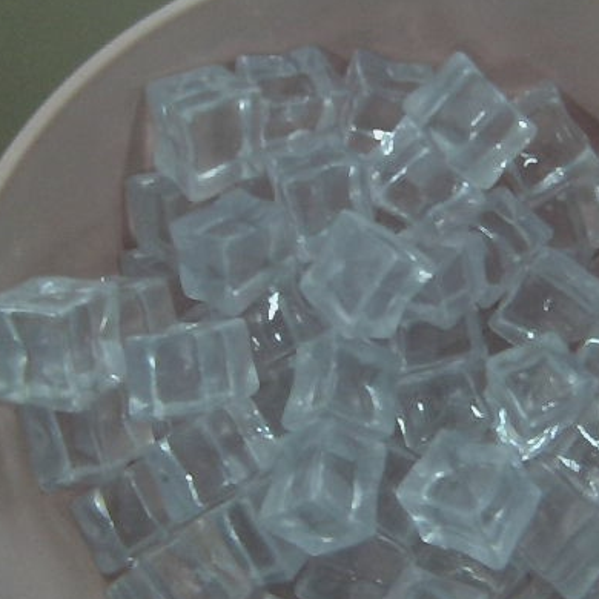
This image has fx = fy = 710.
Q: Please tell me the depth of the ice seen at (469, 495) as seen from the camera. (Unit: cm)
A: 18.9cm
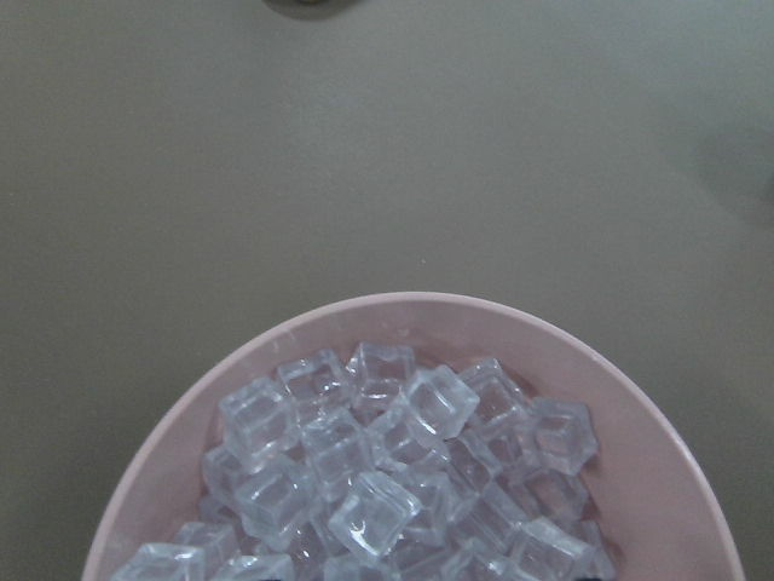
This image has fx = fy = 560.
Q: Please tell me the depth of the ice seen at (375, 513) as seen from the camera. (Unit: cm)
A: 20.7cm
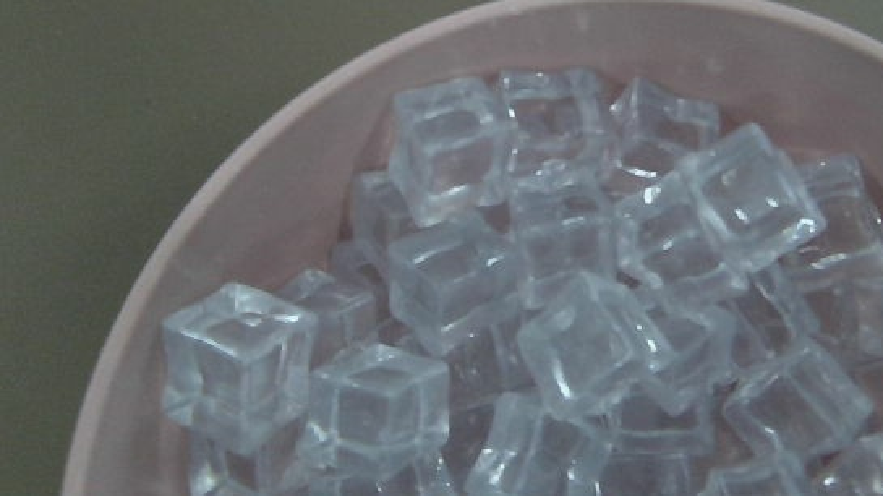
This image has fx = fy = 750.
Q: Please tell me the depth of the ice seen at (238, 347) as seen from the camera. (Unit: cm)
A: 15.6cm
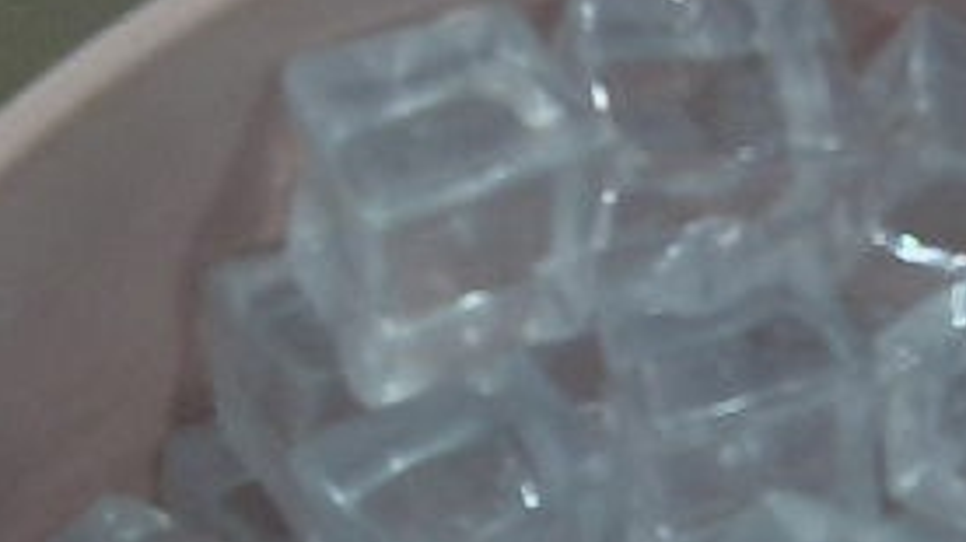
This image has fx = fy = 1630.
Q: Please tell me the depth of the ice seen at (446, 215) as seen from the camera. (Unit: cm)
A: 14.6cm
